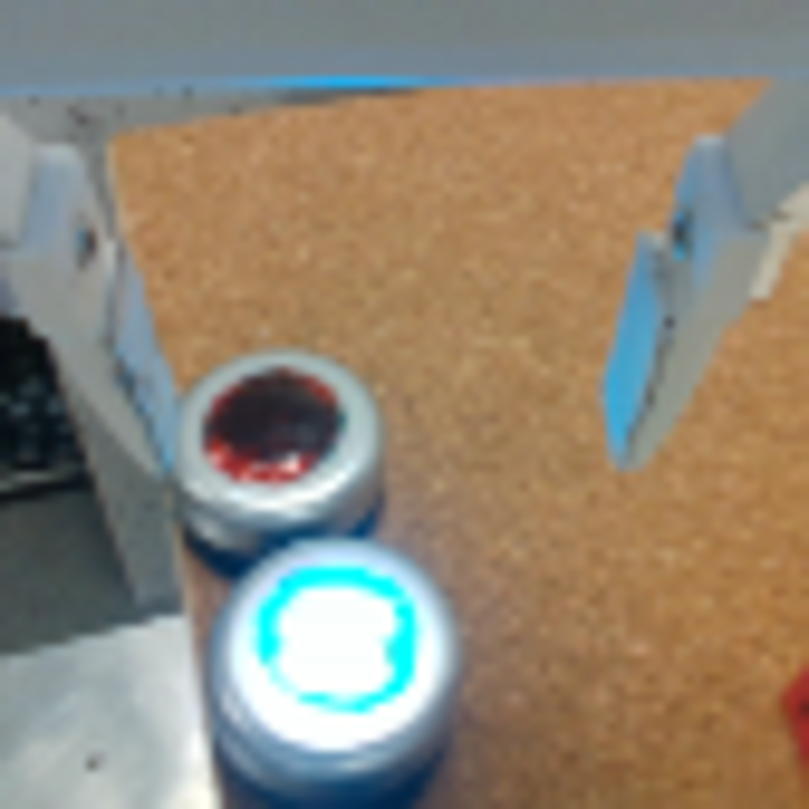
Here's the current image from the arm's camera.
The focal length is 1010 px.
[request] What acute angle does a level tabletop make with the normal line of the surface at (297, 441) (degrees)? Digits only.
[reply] 82
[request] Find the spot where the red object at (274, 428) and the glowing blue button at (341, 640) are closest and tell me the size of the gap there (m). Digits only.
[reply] 0.033
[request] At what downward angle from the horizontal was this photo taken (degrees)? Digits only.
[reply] 52
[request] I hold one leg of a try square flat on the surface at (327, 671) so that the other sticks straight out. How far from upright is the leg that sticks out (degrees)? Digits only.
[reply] 4
